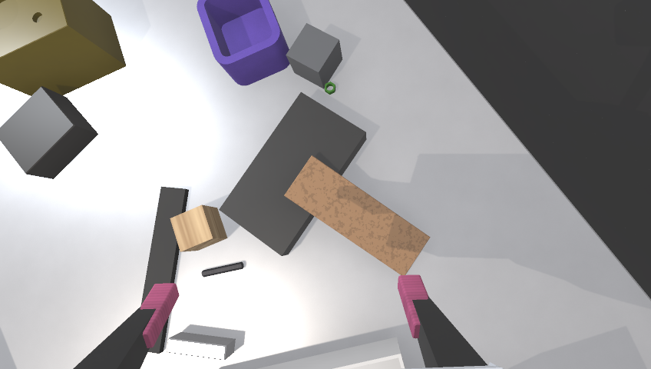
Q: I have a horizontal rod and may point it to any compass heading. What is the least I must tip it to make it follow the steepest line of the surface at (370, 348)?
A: 90 deg.
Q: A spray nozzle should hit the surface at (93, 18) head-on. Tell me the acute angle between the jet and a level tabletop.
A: 0 deg.
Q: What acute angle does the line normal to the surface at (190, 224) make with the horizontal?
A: 90 deg.
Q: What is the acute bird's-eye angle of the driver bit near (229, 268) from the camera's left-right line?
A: 12 deg.
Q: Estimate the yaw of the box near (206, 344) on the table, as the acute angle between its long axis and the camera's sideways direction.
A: 4 deg.
